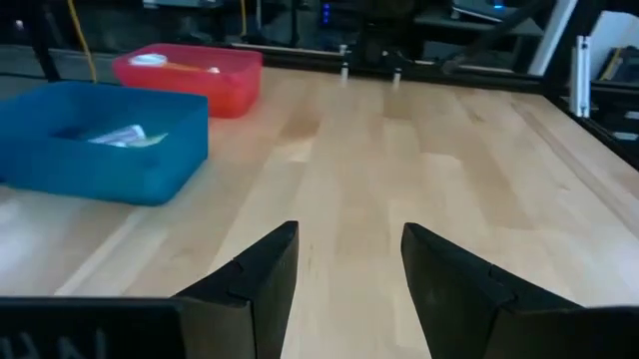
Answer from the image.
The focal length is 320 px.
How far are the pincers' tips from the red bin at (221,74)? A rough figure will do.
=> 39 cm
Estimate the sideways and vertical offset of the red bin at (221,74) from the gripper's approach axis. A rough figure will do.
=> left: 15 cm / up: 5 cm
